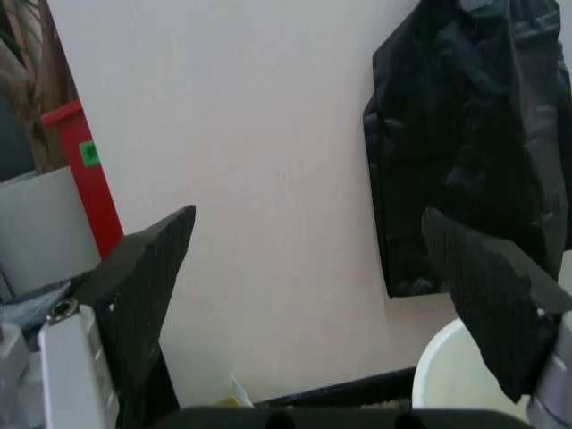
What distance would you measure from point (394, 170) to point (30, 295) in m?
0.669

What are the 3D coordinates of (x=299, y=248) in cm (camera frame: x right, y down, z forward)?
(2.8, 4.3, 52.5)

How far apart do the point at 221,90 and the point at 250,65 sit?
0.184 ft

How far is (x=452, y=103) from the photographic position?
405mm

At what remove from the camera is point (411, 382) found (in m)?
0.583

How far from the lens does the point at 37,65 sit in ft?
2.577

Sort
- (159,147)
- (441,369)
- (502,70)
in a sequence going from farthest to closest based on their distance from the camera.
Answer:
(159,147)
(502,70)
(441,369)

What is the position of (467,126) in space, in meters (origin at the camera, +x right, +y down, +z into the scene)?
(0.259, -0.095, 0.405)

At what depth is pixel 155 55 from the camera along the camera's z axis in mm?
452

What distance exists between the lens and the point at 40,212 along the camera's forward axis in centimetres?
70.7

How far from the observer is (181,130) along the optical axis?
48.1 centimetres

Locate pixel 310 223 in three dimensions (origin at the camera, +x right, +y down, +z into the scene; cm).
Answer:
(4.6, 1.0, 51.4)

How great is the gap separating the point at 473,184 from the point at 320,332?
32.5cm

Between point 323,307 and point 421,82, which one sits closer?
point 421,82

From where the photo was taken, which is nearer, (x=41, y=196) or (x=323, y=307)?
(x=323, y=307)

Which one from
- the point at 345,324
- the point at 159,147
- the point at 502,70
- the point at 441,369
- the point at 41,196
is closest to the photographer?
the point at 441,369

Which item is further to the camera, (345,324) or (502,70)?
(345,324)

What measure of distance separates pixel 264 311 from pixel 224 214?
0.531ft

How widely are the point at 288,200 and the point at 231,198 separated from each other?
0.100 meters

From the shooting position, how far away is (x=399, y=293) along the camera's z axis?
0.487 meters

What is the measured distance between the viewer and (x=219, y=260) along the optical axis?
0.537m

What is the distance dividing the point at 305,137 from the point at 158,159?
0.825 ft

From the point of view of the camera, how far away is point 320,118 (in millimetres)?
469
